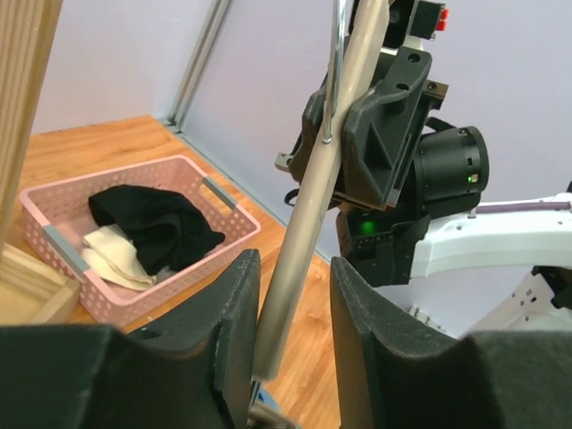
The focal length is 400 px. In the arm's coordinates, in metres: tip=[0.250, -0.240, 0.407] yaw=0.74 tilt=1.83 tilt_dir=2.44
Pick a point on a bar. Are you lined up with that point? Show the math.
Bar: pixel (308, 201)
Spot straight below the gripper: (297, 262)
Offset right in the picture ≈ -0.005 m (measured in the arm's xy plane; from this camera angle, the point appears right of the landing spot)
Offset up in the picture ≈ 0.015 m
Picture right, in the arm's axes = (cos(yaw), sin(yaw)) = (cos(0.74), sin(0.74)) = (0.738, 0.674)
Picture up, in the arm's axes = (-sin(yaw), cos(yaw)) = (-0.674, 0.738)
Move = offset right × picture right + offset up × picture up = -0.005 × (0.738, 0.674) + 0.015 × (-0.674, 0.738) = (-0.014, 0.008) m
Target = tip + move = (0.250, -0.240) + (-0.014, 0.008) = (0.236, -0.232) m
Length of the move = √((-0.014)² + 0.008²) = 0.016 m
Lined up (within 0.02 m)? 0.016 < 0.02, so yes
